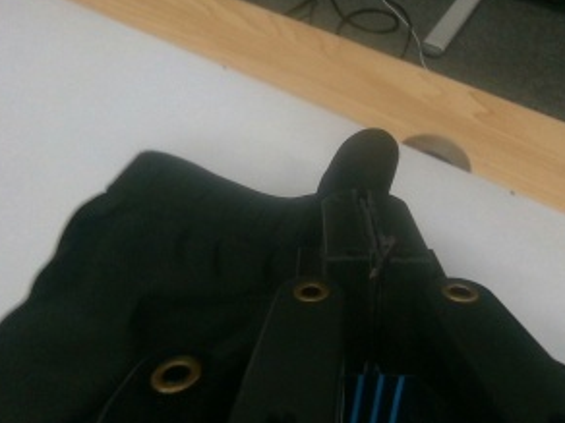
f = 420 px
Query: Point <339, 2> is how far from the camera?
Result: 1.384 m
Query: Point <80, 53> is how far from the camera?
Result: 0.298 m
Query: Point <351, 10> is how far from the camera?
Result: 1.363 m
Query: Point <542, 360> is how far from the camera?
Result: 0.054 m
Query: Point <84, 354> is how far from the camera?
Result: 0.181 m
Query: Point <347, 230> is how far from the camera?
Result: 0.088 m
